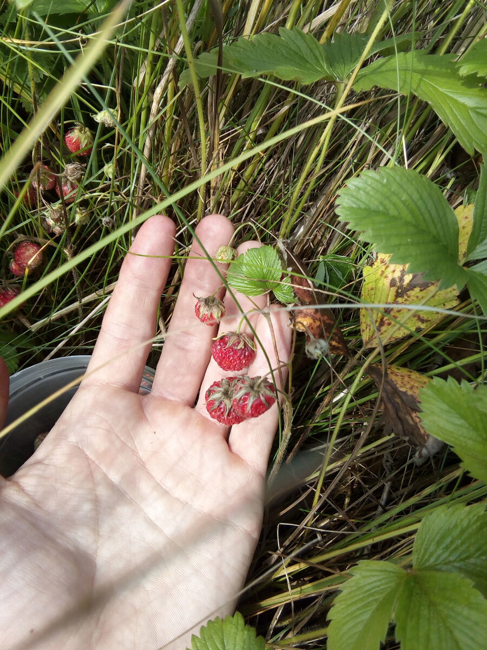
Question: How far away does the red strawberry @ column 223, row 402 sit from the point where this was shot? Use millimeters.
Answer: 233

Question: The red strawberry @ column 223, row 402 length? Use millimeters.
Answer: 18

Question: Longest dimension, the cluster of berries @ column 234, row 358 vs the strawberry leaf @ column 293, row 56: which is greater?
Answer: strawberry leaf

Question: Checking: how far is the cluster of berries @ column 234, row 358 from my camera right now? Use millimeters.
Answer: 240

